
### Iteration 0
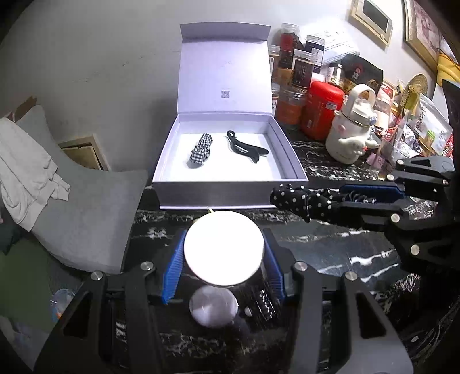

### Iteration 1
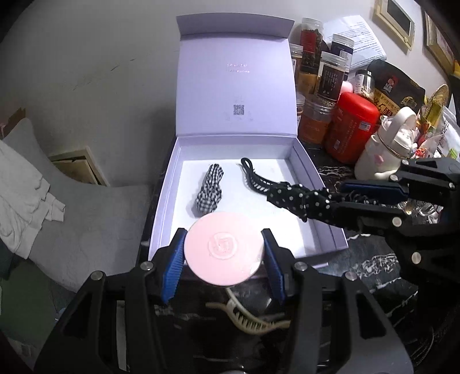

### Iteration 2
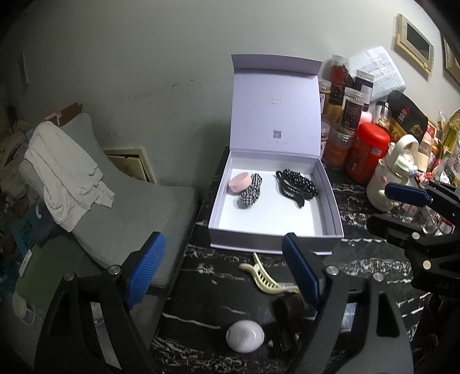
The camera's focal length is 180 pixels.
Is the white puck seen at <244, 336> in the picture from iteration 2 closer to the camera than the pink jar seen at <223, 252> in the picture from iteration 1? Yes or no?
No

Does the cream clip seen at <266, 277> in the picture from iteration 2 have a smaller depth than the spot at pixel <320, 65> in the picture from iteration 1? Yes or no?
Yes

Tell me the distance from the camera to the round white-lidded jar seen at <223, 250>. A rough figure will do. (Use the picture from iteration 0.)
Roughly 10 cm

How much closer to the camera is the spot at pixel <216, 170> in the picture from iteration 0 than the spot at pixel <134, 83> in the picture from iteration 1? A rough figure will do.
9 cm

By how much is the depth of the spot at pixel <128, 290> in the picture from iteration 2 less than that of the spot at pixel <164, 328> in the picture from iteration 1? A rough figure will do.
9 cm

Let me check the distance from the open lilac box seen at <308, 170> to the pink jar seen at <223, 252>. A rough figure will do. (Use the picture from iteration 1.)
Roughly 23 cm

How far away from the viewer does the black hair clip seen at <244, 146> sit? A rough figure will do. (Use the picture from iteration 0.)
Roughly 35 cm

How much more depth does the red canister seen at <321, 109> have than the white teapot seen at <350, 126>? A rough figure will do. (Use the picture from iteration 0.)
Roughly 8 cm

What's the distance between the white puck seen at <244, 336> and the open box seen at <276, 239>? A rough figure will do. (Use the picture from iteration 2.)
Roughly 15 cm

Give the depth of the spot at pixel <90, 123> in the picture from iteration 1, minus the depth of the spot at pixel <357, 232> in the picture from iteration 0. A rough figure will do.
26 cm

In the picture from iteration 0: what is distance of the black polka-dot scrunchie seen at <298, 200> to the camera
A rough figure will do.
Roughly 14 cm

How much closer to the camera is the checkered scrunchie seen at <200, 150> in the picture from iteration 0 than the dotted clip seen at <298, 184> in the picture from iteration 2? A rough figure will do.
5 cm

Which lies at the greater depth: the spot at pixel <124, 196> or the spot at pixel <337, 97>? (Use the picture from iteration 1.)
The spot at pixel <124, 196>

